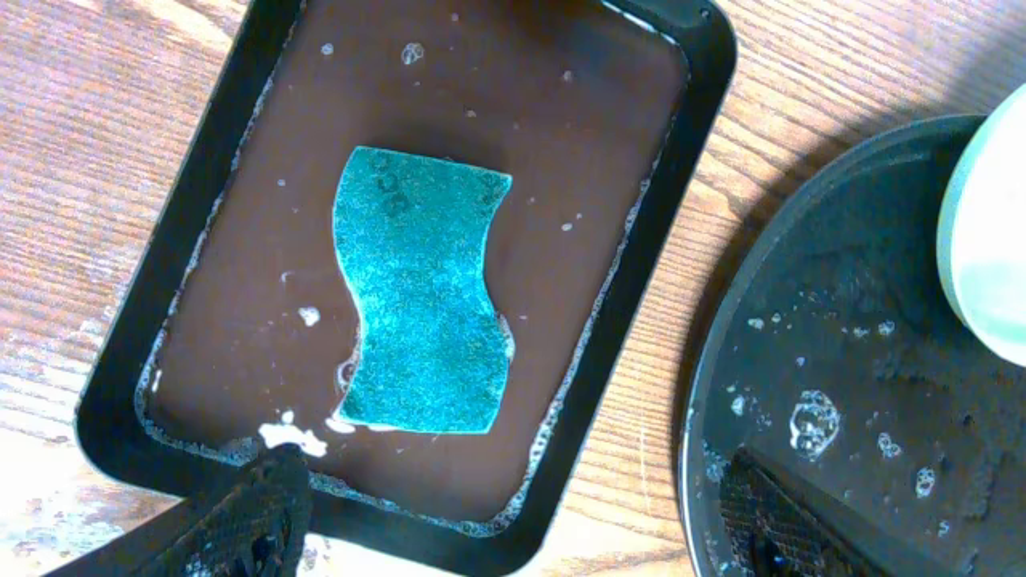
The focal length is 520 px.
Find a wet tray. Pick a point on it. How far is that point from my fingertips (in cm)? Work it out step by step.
Where the fingertips would meet: at (512, 473), depth ≈ 9.5 cm
Wet tray: at (561, 93), depth ≈ 24.7 cm
Ahead = object depth - fingertip depth = 24.7 - 9.5 = 15.2 cm
Right of the fingertips ≈ 2.2 cm
Down from the fingertips ≈ -12.7 cm
Distance = √(ahead² + right² + down²) = √(15.2² + 2.2² + (-12.7)²) = 19.9 cm
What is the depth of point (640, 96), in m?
0.255
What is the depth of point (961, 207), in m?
0.269
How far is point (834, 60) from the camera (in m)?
0.286
